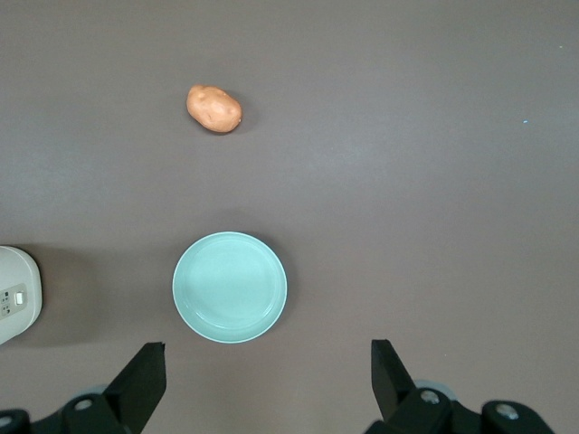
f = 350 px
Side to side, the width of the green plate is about twenty centimetres.
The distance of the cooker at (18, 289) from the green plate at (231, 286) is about thirty-four centimetres.
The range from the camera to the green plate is sixty-two centimetres.
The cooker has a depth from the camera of fifty-five centimetres.
